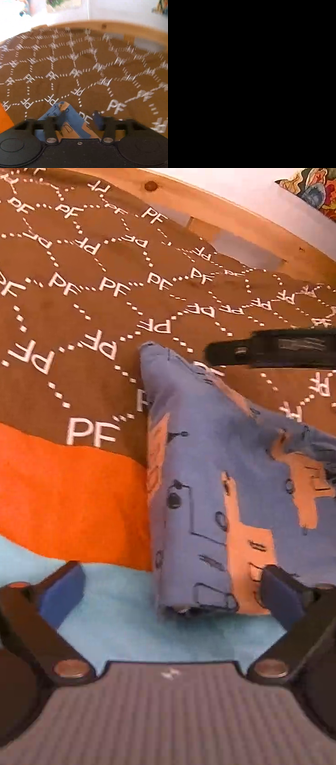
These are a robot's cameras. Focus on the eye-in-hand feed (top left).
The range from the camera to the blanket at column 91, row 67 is 29.0 cm.
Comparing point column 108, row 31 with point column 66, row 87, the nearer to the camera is point column 66, row 87.
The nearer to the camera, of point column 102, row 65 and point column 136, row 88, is point column 136, row 88.
